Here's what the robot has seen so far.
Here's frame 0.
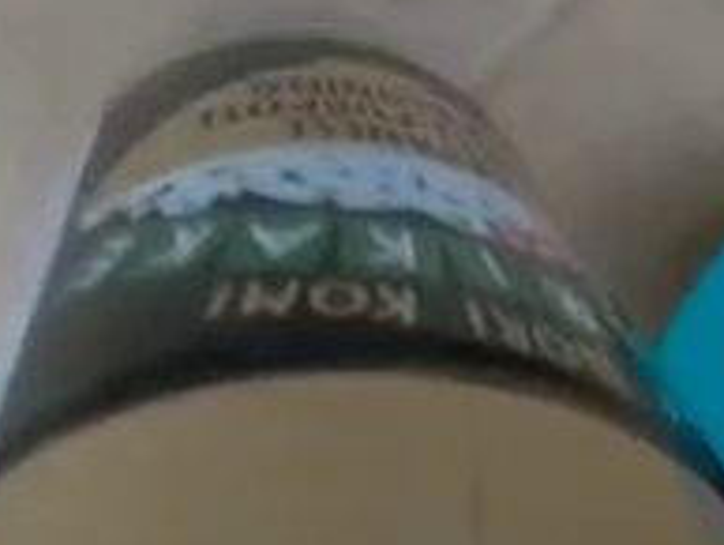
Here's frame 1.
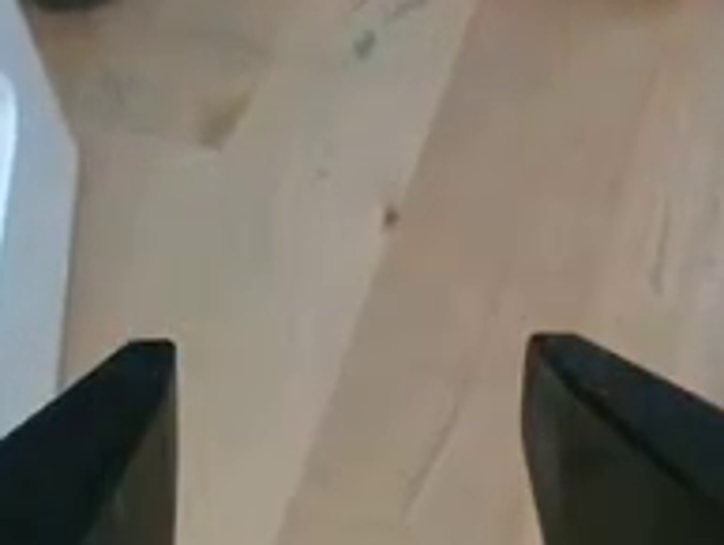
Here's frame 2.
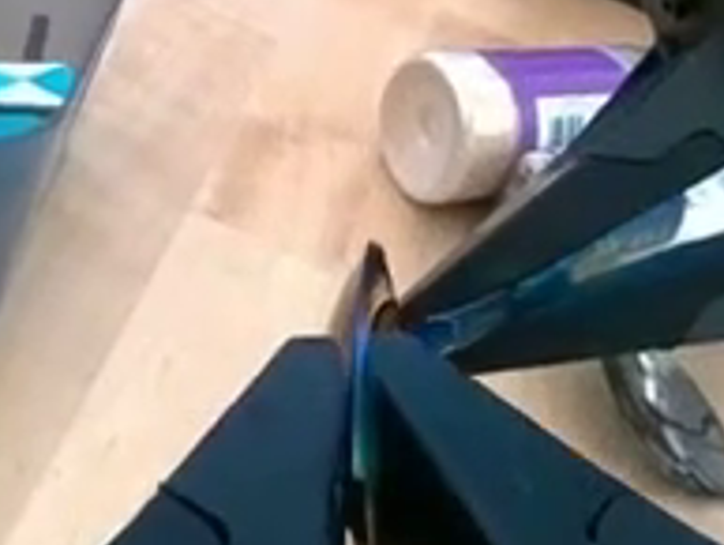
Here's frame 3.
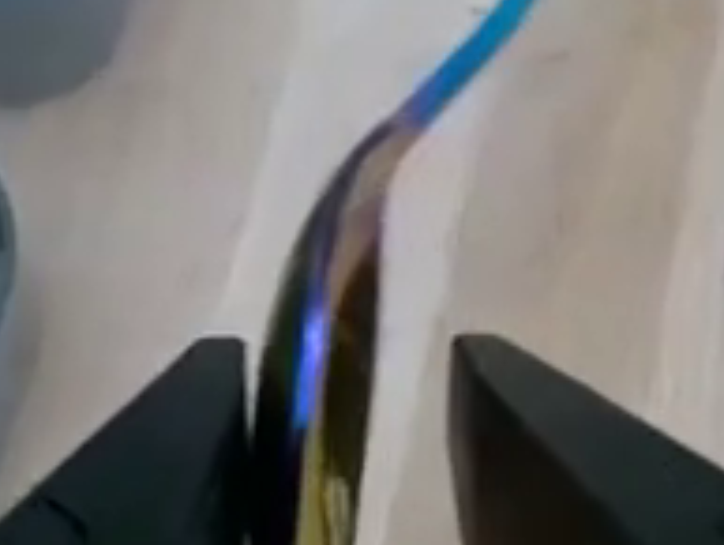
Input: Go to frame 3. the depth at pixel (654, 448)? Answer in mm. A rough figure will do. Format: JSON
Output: {"answer_mm": 84}
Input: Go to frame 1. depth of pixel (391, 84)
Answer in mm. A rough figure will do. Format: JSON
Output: {"answer_mm": 297}
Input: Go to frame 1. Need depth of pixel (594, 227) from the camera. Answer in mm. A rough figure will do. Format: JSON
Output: {"answer_mm": 274}
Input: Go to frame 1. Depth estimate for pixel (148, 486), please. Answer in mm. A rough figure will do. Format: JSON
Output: {"answer_mm": 88}
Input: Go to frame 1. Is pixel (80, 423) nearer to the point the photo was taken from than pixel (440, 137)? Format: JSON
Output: {"answer": true}
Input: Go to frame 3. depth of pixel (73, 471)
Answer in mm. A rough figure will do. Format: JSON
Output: {"answer_mm": 78}
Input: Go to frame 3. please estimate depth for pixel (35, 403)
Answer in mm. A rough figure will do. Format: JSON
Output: {"answer_mm": 260}
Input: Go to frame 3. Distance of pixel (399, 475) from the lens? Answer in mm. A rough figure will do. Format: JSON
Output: {"answer_mm": 265}
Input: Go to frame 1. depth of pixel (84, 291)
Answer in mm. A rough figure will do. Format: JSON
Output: {"answer_mm": 283}
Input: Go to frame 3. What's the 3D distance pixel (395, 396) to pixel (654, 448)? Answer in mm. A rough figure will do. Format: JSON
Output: {"answer_mm": 184}
